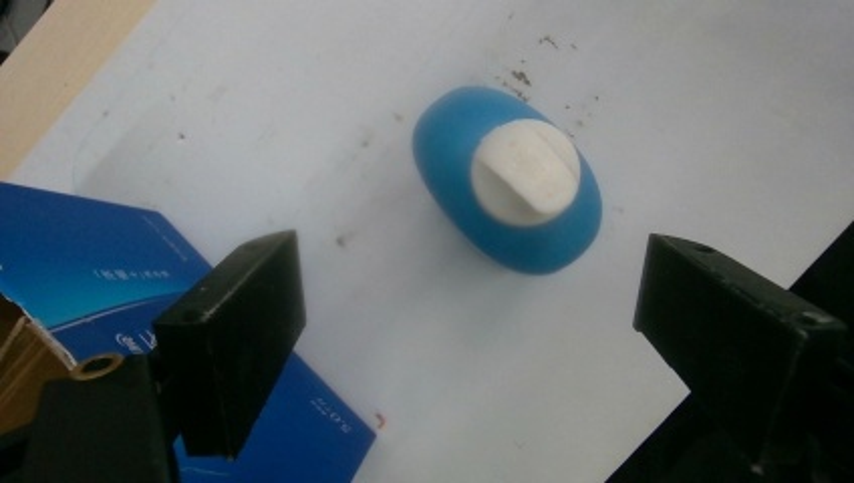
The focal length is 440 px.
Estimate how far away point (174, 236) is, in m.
0.33
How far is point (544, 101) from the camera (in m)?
0.32
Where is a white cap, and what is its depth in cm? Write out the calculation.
Position in the image: (526, 166)
Endpoints: (472, 172), (579, 172)
Apparent size = 579 − 472 = 107 px
Physical size ≈ 3.1 cm
Depth = focal length × physical size / apparent size = 440 × 3.1 / 107 = 12.7 cm
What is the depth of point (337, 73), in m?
0.33
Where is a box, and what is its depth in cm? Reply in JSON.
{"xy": [99, 264], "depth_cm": 23.3}
